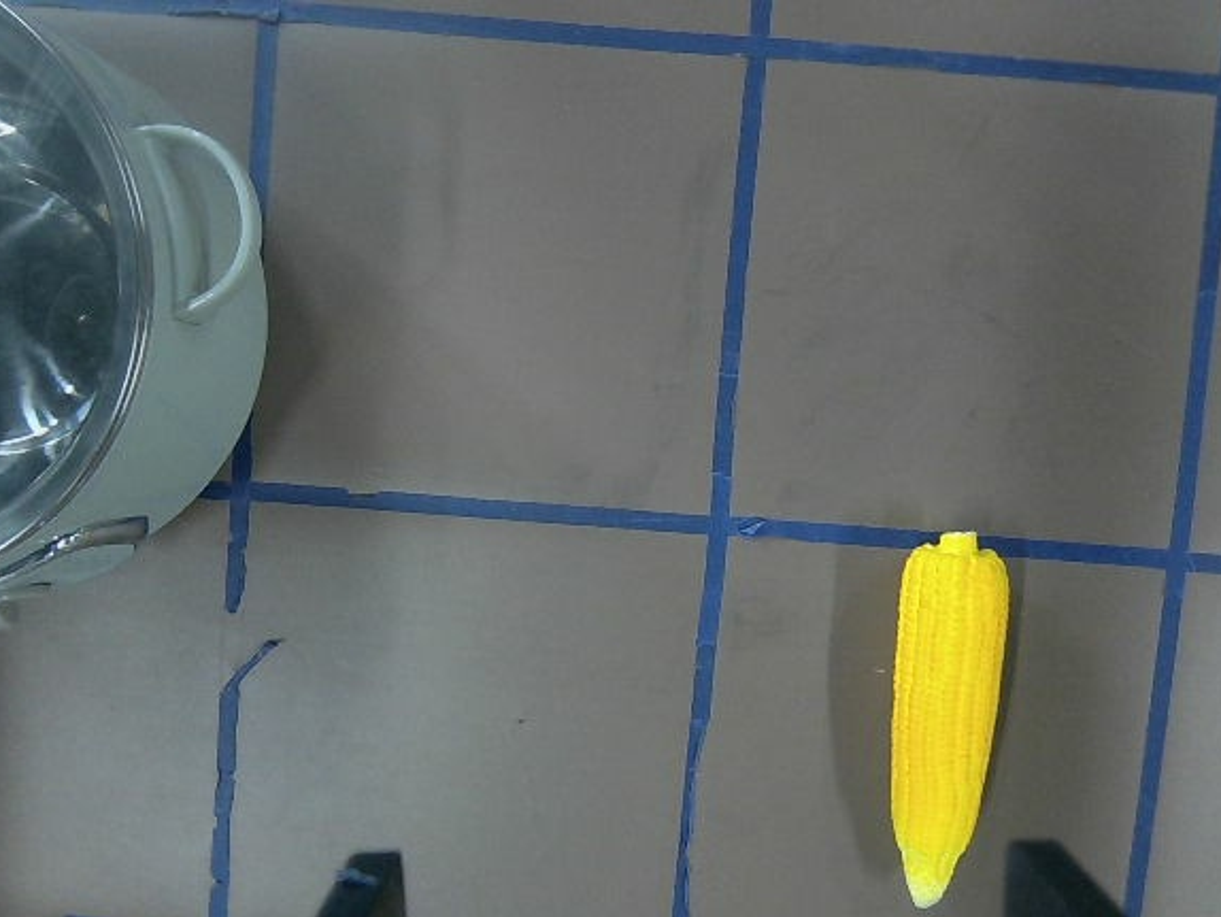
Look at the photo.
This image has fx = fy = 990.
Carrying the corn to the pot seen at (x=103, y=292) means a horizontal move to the left in the frame.
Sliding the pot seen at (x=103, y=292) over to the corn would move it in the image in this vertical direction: down.
